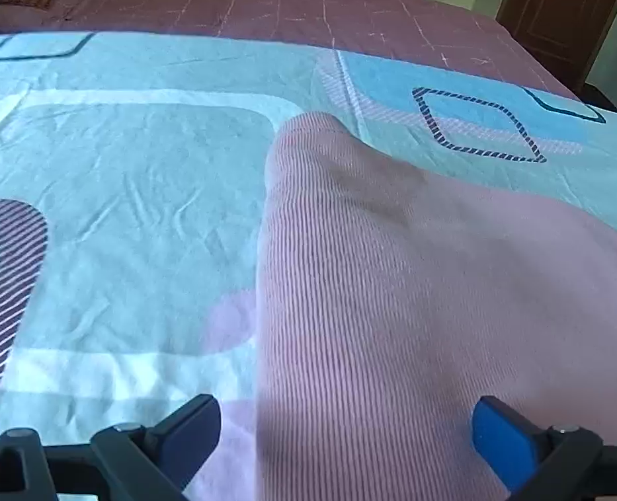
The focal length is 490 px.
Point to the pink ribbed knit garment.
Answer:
(427, 314)

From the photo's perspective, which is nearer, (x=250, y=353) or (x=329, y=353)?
(x=329, y=353)

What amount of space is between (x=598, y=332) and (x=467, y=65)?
110.8 centimetres

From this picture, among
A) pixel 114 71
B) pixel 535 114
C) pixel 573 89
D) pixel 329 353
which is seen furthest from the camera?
pixel 573 89

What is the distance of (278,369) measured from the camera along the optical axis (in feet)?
0.491

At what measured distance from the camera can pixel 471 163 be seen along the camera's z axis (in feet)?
1.147

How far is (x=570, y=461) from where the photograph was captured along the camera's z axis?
3.07 inches

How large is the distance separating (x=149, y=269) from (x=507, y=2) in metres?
3.063

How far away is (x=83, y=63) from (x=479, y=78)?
395 mm

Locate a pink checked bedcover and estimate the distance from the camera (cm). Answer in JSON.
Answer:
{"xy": [295, 10], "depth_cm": 127.5}

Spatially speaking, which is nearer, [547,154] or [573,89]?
[547,154]

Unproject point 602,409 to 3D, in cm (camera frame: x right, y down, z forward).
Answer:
(11.9, 6.3, 16.7)

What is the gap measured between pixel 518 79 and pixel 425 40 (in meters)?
0.293

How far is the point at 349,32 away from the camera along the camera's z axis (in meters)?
1.214

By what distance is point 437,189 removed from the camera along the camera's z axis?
255 mm

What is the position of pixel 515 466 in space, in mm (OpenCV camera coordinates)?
(51, 53, 106)

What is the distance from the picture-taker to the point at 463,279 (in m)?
0.199

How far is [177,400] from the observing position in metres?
0.178

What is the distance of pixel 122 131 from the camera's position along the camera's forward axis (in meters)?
0.308
